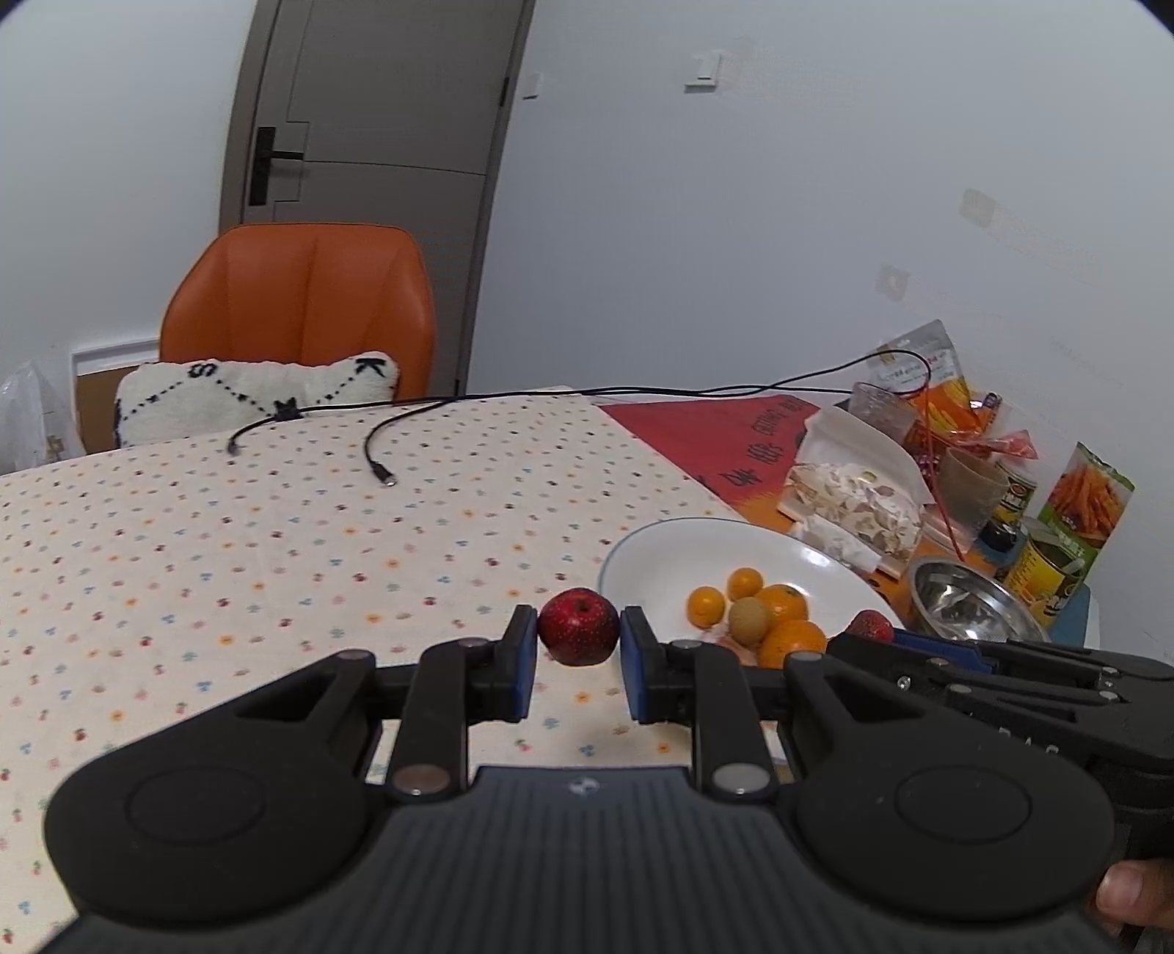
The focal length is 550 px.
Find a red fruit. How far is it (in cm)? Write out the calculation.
Position in the image: (577, 624)
Edge pixels: (578, 588), (578, 665)
Size in pixels = 665 − 588 = 77 px
Real size ≈ 2.3 cm
Distance = focal length × real size ÷ size in pixels = 550 × 2.3 ÷ 77 = 16.4 cm
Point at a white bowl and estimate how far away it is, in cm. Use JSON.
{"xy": [658, 564], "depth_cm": 35.0}
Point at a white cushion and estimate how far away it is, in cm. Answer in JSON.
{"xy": [165, 402], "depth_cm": 61.9}
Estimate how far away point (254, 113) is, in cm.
103.8
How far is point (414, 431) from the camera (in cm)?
50.4
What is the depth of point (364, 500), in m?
0.39
